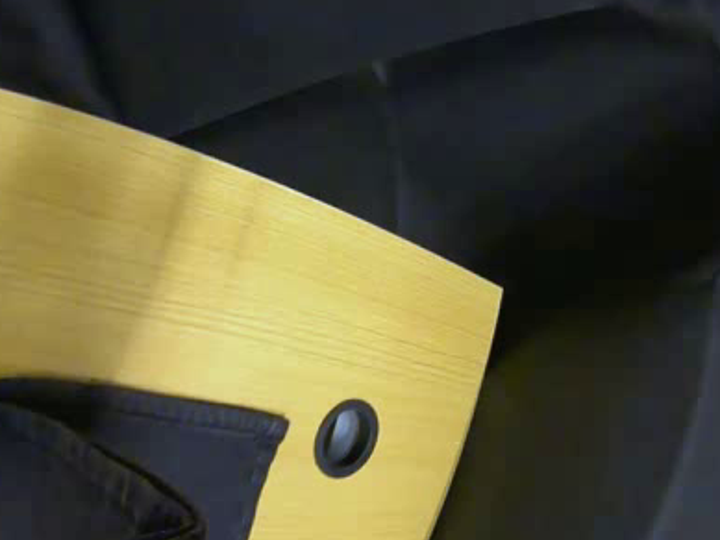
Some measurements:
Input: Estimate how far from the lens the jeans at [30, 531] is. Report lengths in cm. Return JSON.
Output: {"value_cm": 22.5}
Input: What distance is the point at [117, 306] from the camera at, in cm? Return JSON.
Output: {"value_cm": 28.0}
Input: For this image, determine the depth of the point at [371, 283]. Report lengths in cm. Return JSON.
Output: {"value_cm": 40.4}
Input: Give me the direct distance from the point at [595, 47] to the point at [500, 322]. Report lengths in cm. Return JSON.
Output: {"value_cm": 29.9}
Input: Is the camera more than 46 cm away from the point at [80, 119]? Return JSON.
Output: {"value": false}
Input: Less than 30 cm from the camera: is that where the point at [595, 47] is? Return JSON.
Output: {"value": false}
